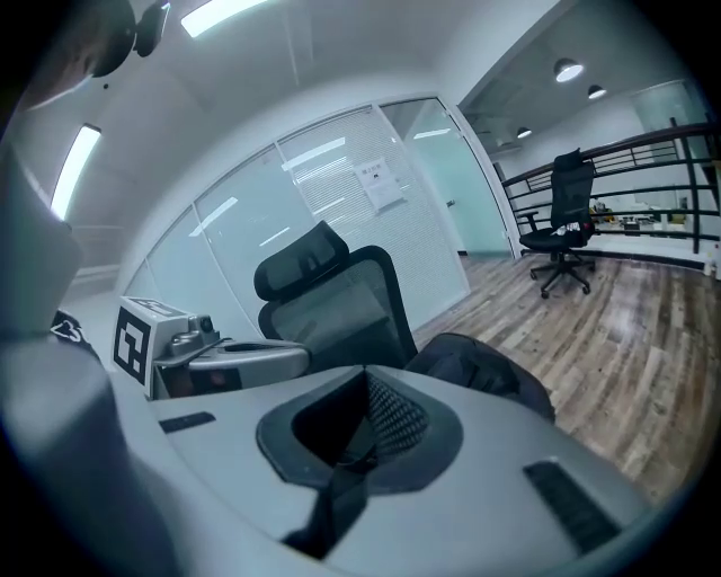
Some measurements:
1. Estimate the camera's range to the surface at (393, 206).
4.9 feet.
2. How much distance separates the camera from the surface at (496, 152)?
9.5 feet.
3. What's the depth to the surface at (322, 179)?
4.6 feet.
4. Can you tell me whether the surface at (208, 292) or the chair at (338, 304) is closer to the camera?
The chair at (338, 304).
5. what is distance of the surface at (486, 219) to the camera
6.4 feet.
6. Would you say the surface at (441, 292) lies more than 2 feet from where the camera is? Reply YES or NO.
YES.
